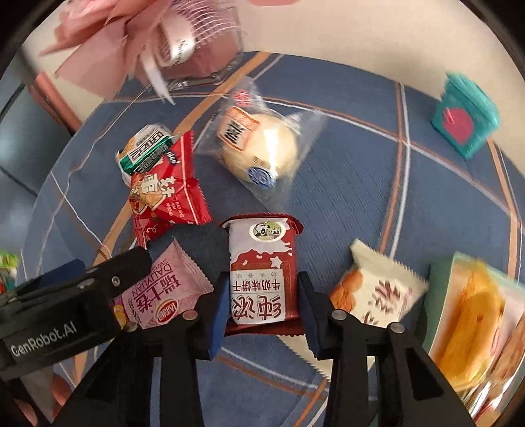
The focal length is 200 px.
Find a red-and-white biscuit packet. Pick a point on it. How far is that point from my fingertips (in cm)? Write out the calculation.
Where the fingertips would meet: at (263, 281), depth: about 12.9 cm
Red-and-white biscuit packet: at (263, 264), depth: about 11.3 cm
Ahead = object depth - fingertip depth = 11.3 - 12.9 = -1.6 cm
Right of the fingertips: about 0.0 cm
Down from the fingertips: about -1.4 cm
Total distance = sqrt(ahead^2 + right^2 + down^2) = sqrt((-1.6)^2 + 0.0^2 + (-1.4)^2) = 2.1 cm
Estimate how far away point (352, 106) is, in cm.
17.9
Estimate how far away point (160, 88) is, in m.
0.171
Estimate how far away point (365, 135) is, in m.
0.162
